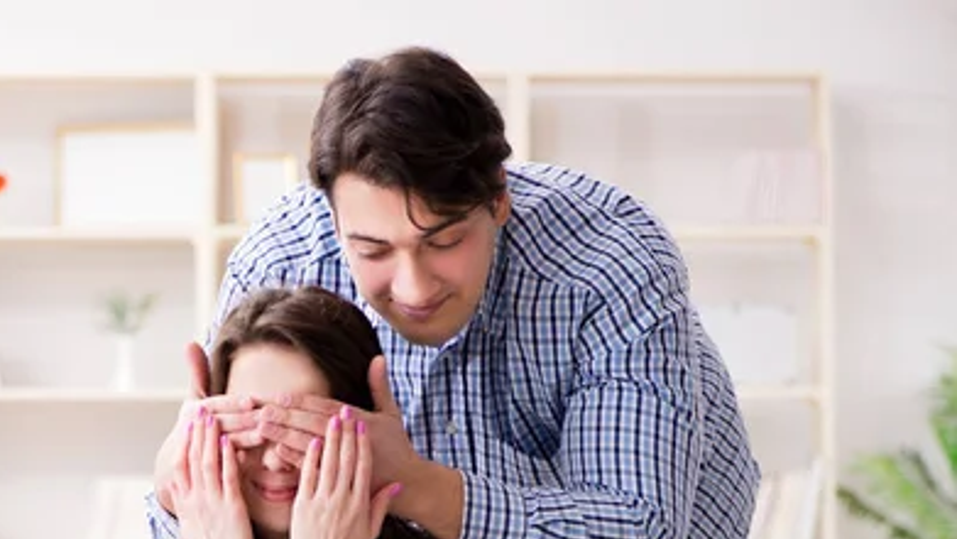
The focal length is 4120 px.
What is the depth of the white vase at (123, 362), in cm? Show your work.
Edge pixels: (123, 333), (124, 391)
Actual span: about 15.2 cm
Span in pixels = sqrt((124 - 123)^2 + (391 - 333)^2) = 58 px
Depth = focal length * actual span / span in pixels = 4120 * 15.2 / 58 = 1079.7 cm
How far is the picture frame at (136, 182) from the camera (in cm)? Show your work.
Edge pixels: (58, 175), (197, 175)
Actual span: about 36.8 cm
Span in pixels = 197 - 58 = 139 px
Depth = focal length * actual span / span in pixels = 4120 * 36.8 / 139 = 1090.8 cm
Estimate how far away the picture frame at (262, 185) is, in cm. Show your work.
Edge pixels: (249, 154), (249, 225)
Actual span: about 18.8 cm
Span in pixels = 225 - 154 = 71 px
Depth = focal length * actual span / span in pixels = 4120 * 18.8 / 71 = 1090.9 cm
